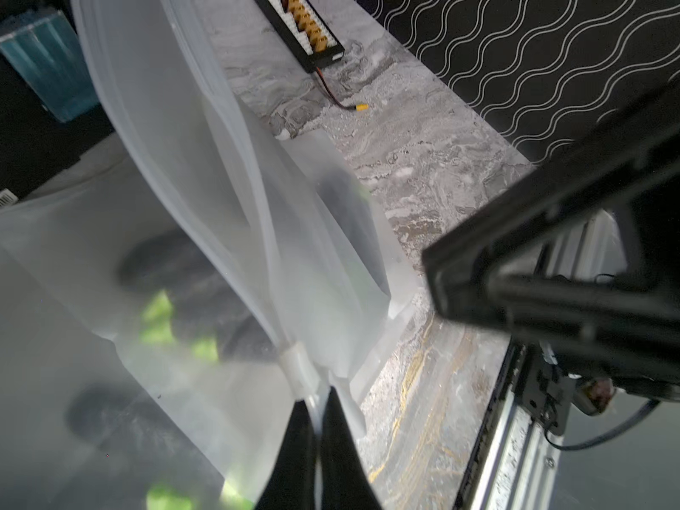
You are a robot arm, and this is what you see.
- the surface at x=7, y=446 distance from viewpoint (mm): 207
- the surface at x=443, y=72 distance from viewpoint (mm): 524
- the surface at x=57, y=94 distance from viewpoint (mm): 199
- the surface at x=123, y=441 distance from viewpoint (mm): 234
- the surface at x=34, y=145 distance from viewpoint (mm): 219
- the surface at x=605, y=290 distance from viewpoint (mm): 86
